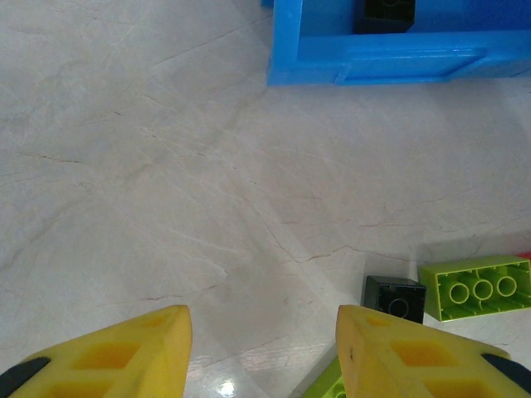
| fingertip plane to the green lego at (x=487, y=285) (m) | 0.09 |
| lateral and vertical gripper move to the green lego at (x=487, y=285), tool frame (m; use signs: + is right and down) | (+0.14, +0.07) |
